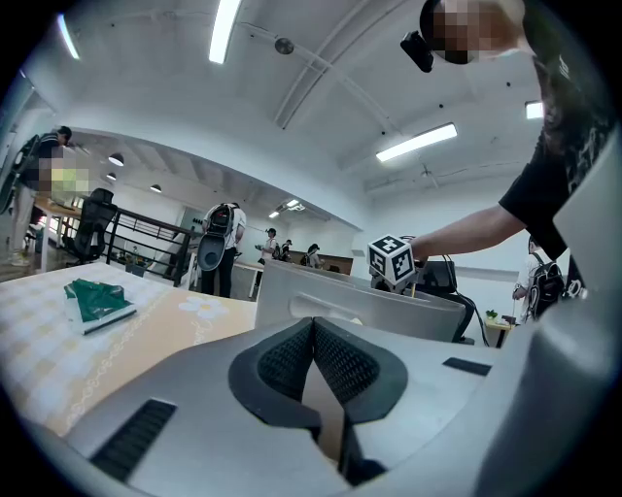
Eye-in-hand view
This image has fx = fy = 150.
Okay, how far behind the container near (341, 301) does pixel (402, 123) sit (feet)? Roughly is fine.
5ft

Is pixel (388, 210) more remote from the camera than pixel (397, 274)?
yes

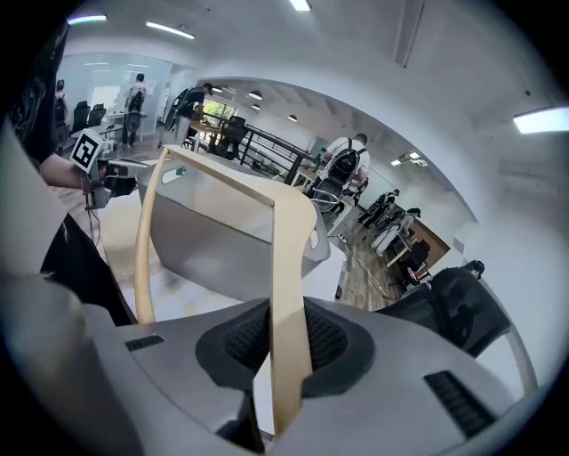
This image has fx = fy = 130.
Okay, how far behind pixel (394, 297) does pixel (387, 272) sit (feet)? Roughly is fine.
2ft

Is pixel (376, 264) more remote from the camera than pixel (379, 241)?
no

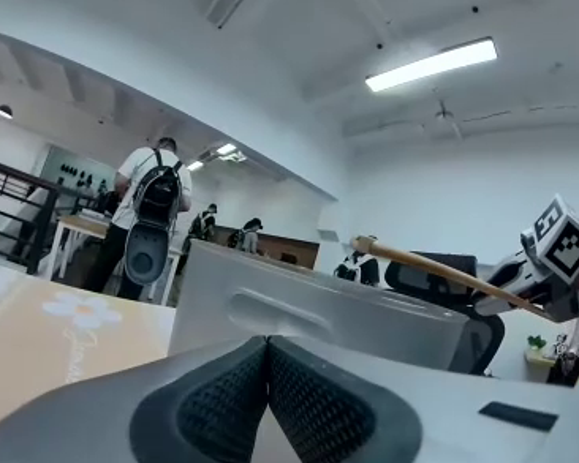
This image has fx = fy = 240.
Okay, how far behind the container near (296, 301) does pixel (190, 122) sit (feet)? Roughly is fine.
8ft

Is pixel (276, 57) more remote from the camera than pixel (351, 147)?
no

